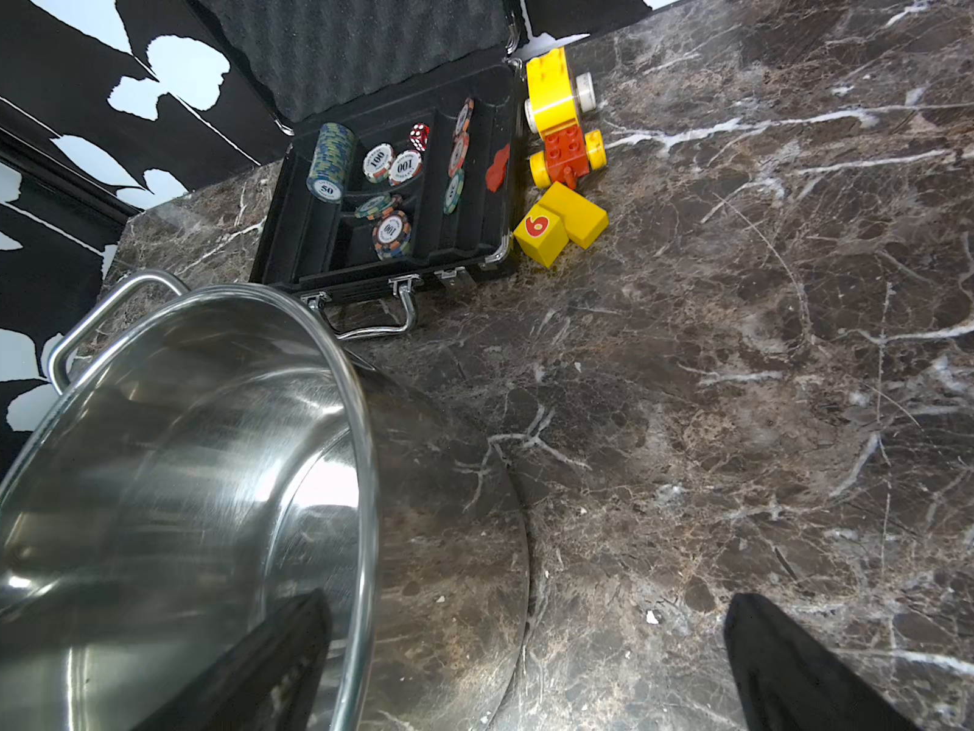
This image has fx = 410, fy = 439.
In 3D, how far are the fingertips from the pot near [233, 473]? Round it.
Answer:
30 centimeters
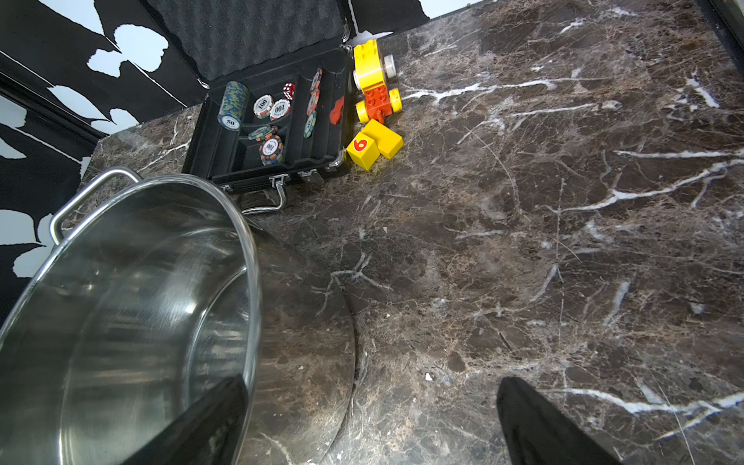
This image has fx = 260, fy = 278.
In 3D, how far are the fingertips from the pot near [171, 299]? Round it.
Answer:
32 centimeters
